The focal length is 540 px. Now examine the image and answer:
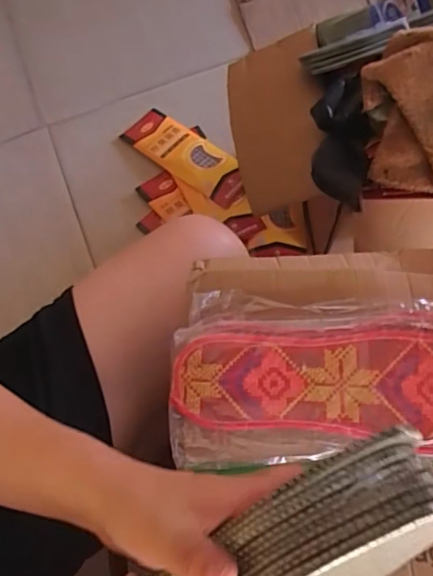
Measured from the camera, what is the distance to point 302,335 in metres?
0.410

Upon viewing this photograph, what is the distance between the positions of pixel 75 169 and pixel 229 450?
0.824 metres

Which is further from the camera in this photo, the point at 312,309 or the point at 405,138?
the point at 405,138

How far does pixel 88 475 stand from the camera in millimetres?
322

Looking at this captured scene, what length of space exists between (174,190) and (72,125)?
30.4 cm

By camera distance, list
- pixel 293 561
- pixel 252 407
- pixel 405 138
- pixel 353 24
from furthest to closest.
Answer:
pixel 353 24 > pixel 405 138 > pixel 252 407 > pixel 293 561

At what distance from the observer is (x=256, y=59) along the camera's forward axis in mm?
841

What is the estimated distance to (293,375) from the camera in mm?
403

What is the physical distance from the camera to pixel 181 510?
0.298 m

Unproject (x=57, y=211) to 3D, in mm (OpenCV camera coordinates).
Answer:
(-319, -155, 1062)

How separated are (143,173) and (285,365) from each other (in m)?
0.747

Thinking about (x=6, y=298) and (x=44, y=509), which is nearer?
(x=44, y=509)

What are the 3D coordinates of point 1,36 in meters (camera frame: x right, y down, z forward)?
(-0.513, -0.600, 1.223)

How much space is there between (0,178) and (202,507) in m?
0.963

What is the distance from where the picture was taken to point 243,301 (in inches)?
16.89

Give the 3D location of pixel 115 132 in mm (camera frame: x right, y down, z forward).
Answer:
(-214, -332, 1112)

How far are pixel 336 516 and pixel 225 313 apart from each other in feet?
0.654

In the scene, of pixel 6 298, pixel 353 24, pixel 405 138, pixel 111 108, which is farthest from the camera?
pixel 111 108

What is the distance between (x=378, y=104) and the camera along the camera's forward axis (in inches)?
24.86

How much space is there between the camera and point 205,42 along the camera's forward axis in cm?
121.4

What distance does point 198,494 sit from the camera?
0.312 meters

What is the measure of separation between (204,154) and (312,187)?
0.364m

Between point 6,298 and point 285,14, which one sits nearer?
point 6,298
